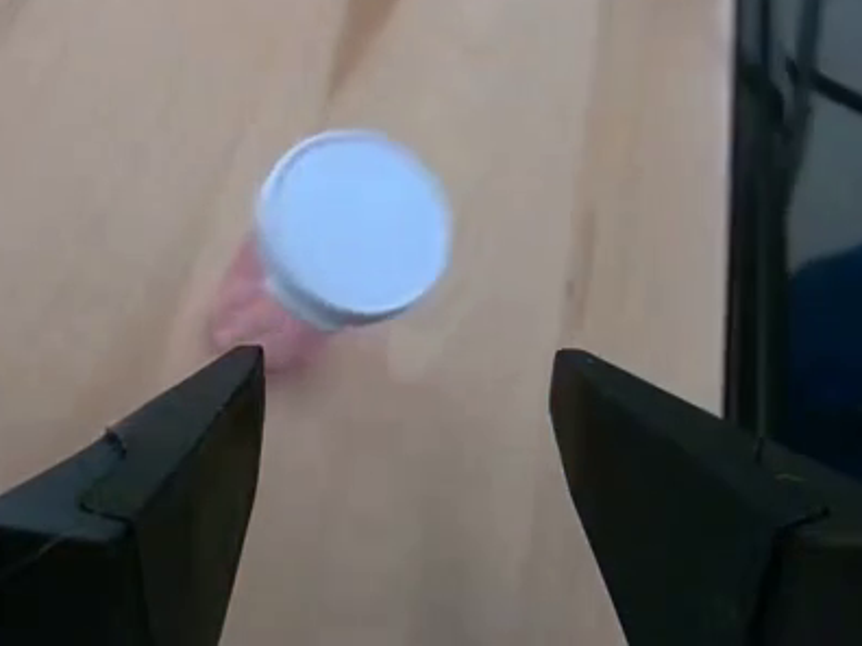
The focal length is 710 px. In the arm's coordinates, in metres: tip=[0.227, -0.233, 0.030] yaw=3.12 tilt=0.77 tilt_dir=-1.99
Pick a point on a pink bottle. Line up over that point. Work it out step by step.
Pink bottle: pixel (318, 277)
Spot straight below the gripper: (319, 424)
Error right in the picture ≈ -0.024 m
Error up in the picture ≈ 0.006 m
Picture right, in the arm's axes = (cos(yaw), sin(yaw)) = (cos(3.12), sin(3.12)) = (-1.000, 0.022)
Picture up, in the arm's axes = (-sin(yaw), cos(yaw)) = (-0.022, -1.000)
Move = error right × picture right + error up × picture up = -0.024 × (-1.000, 0.022) + 0.006 × (-0.022, -1.000) = (0.024, -0.007) m
Goal = tip + move = (0.227, -0.233) + (0.024, -0.007) = (0.251, -0.240) m
Distance to move = √(0.024² + (-0.007)²) = 0.025 m
Already lined up (within 0.02 m)? 0.025 ≥ 0.02, so no
